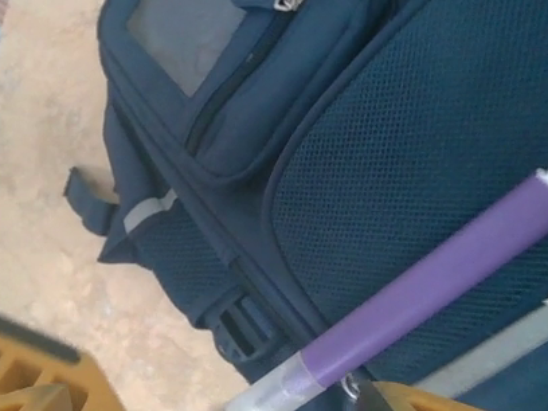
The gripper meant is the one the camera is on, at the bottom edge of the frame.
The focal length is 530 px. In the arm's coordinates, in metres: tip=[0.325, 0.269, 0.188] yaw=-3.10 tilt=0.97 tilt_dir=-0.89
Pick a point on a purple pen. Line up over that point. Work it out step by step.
Purple pen: at (418, 301)
Where the gripper would land: (434, 385)
Gap right in the picture ≈ 0.002 m
Gap up in the picture ≈ 0.026 m
Picture right, in the arm's axes = (cos(yaw), sin(yaw)) = (cos(-3.10), sin(-3.10)) = (-0.999, -0.042)
Picture up, in the arm's axes = (-sin(yaw), cos(yaw)) = (0.042, -0.999)
Move = gap right · picture right + gap up · picture up = 0.002 · (-0.999, -0.042) + 0.026 · (0.042, -0.999) = (-0.001, -0.026) m
Goal = tip + move = (0.325, 0.269) + (-0.001, -0.026) = (0.324, 0.243) m
Distance to move = √((-0.001)² + (-0.026)²) = 0.026 m
Lined up to begin with (within 0.02 m)? 0.026 ≥ 0.02, so no
